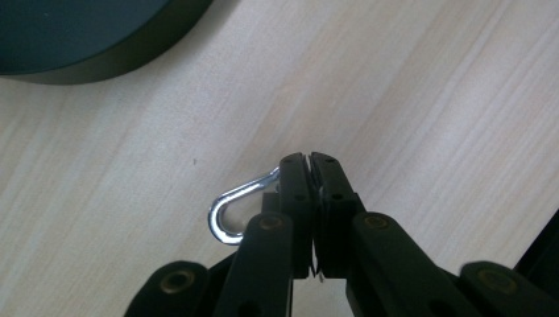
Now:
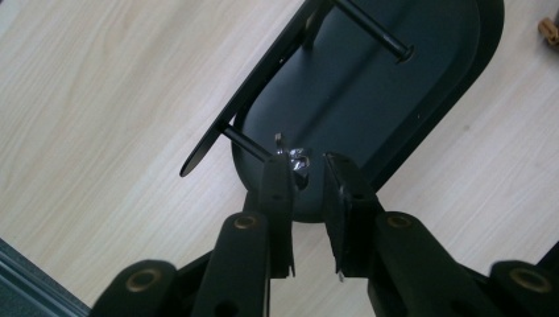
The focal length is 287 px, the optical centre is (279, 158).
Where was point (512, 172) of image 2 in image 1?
out of view
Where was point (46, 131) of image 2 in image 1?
out of view
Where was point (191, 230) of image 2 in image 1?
out of view
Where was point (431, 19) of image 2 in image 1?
out of view
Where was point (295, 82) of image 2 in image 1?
out of view
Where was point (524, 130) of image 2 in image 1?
out of view
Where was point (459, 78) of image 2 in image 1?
out of view
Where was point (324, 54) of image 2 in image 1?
out of view
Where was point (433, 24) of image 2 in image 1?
out of view
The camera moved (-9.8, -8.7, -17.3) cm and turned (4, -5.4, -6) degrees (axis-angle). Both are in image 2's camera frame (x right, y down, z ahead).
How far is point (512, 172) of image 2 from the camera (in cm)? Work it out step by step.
Match in image 1: out of view, so can't triangulate
Depth ≈ 29.1 cm
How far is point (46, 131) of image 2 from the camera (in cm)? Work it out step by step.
Match in image 1: out of view, so can't triangulate
Depth ≈ 29.6 cm
